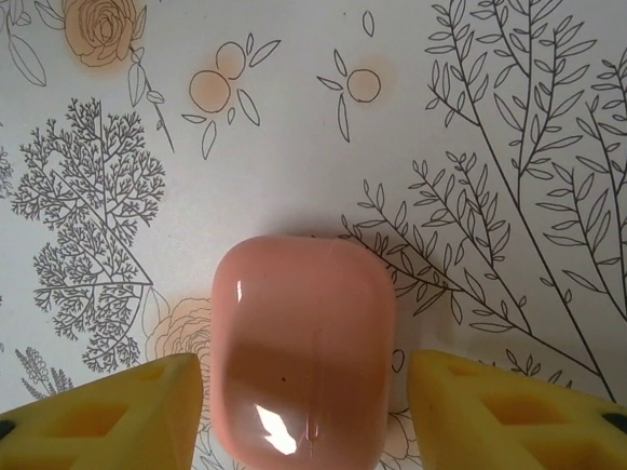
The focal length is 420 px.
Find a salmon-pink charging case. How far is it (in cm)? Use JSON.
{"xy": [302, 357], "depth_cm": 9.0}
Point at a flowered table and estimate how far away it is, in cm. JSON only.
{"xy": [491, 81], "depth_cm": 9.5}
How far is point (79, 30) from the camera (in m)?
0.127
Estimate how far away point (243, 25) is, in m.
0.111
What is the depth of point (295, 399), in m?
0.091
